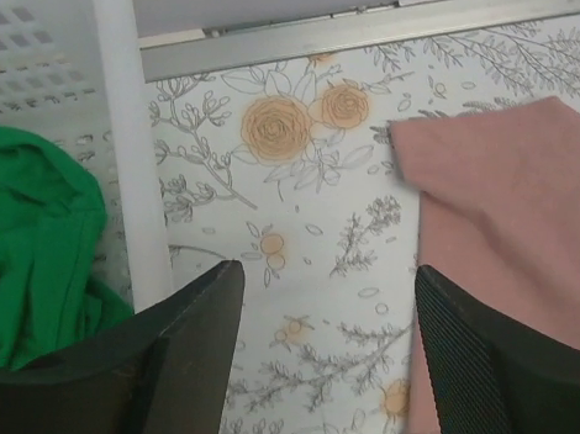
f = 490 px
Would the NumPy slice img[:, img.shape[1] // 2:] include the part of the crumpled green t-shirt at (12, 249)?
No.

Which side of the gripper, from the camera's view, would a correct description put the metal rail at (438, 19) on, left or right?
Right.

